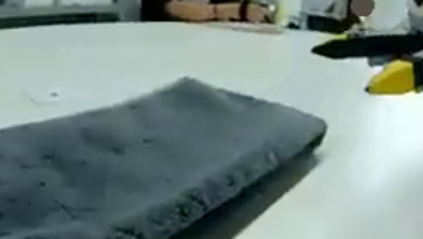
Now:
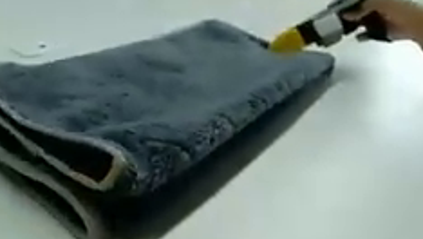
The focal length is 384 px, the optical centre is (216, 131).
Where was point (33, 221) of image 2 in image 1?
out of view
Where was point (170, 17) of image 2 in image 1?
[179, 66]
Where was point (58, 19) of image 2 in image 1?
[70, 65]
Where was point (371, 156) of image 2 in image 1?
[374, 205]
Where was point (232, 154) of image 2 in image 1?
[241, 206]
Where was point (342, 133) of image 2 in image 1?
[347, 183]
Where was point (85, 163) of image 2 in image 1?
moved
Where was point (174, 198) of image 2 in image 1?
out of view
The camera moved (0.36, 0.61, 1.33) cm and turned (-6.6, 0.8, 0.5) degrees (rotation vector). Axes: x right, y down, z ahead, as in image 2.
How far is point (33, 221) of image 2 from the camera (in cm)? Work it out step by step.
Match in image 1: out of view, so can't triangulate
Depth ≈ 18.0 cm
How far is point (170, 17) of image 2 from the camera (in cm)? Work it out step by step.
Match in image 1: (179, 66)
Lens distortion: too large to triangulate
Depth ≈ 65.9 cm
